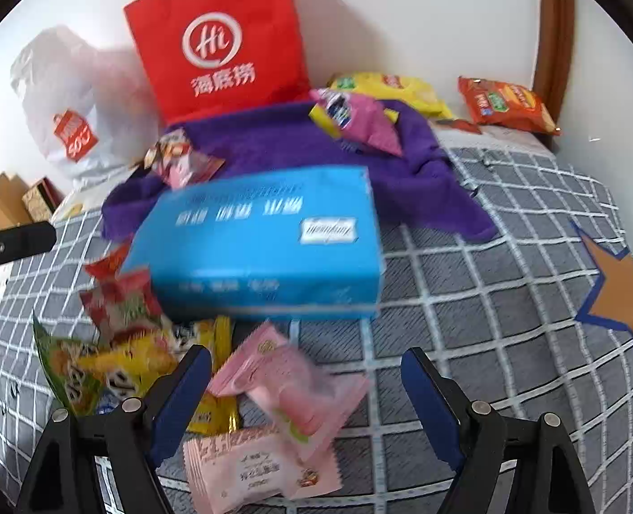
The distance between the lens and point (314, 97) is 11 in.
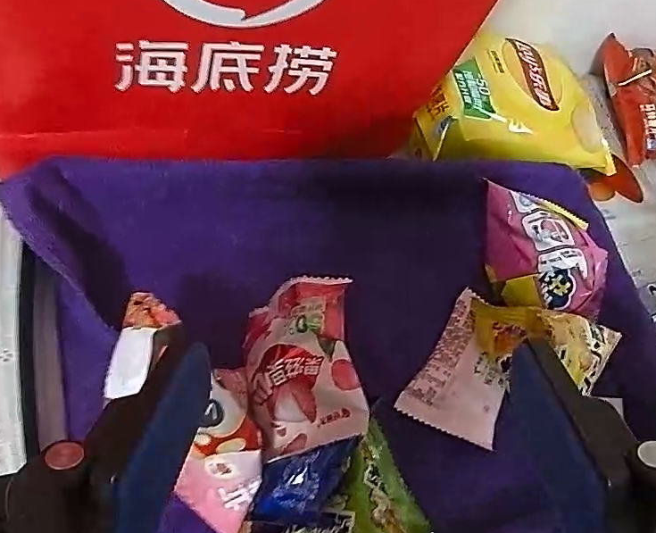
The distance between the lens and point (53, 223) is 9 in.
